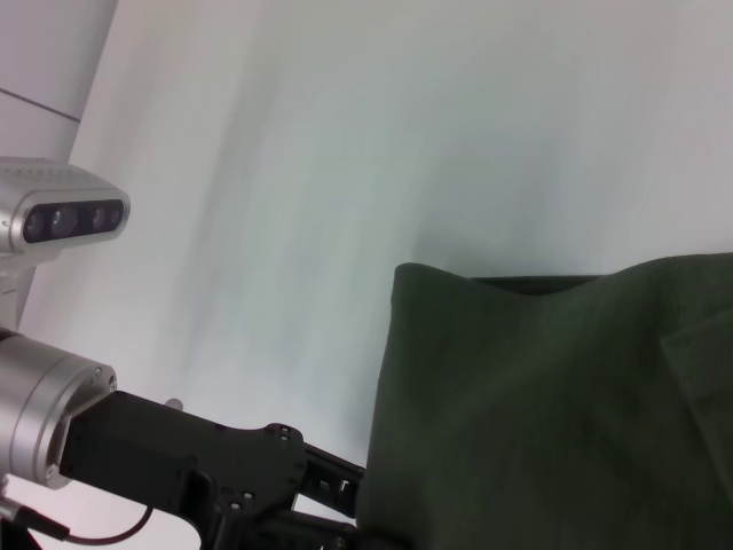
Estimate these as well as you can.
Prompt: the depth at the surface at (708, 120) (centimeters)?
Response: 30.4

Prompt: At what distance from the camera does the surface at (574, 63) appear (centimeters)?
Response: 35.7

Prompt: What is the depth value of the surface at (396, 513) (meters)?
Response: 0.320

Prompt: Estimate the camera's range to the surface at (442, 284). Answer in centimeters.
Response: 36.1

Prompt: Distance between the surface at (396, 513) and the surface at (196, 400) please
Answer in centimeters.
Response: 24.3

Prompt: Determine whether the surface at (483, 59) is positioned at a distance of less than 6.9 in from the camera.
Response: Nope.

